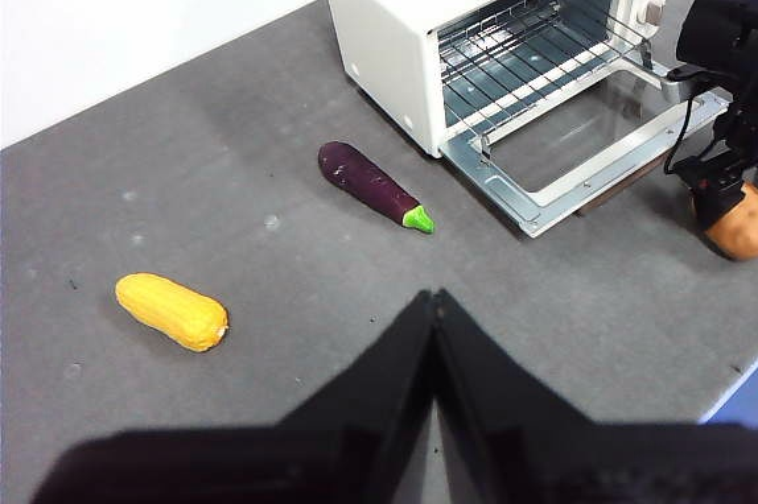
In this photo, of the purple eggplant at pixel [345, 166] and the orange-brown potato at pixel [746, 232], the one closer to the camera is the orange-brown potato.
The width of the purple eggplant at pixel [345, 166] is 3.7 centimeters.
